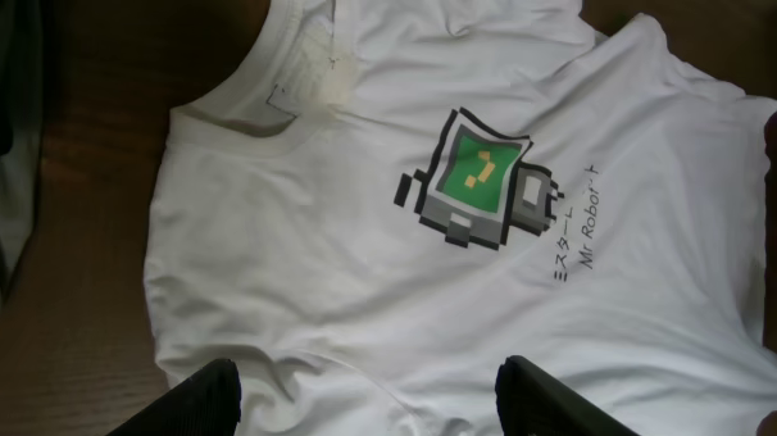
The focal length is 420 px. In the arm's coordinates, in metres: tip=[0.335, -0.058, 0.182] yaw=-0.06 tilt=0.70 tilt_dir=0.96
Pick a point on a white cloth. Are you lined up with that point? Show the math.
White cloth: at (593, 175)
Going straight down, the gripper lands at: (248, 316)
Offset right in the image ~ 0.314 m
Offset up in the image ~ 0.127 m
Image right, in the arm's axes = (cos(yaw), sin(yaw)) = (cos(-0.06), sin(-0.06)) = (0.998, -0.060)
Image up, in the arm's axes = (-sin(yaw), cos(yaw)) = (0.060, 0.998)
Move = offset right * image right + offset up * image up = 0.314 * (0.998, -0.060) + 0.127 * (0.060, 0.998) = (0.321, 0.108) m
Goal = tip + move = (0.335, -0.058) + (0.321, 0.108) = (0.656, 0.050) m
Length of the move = sqrt(0.321**2 + 0.108**2) = 0.339 m
Lined up (within 0.02 m)? 0.339 >= 0.02, so no
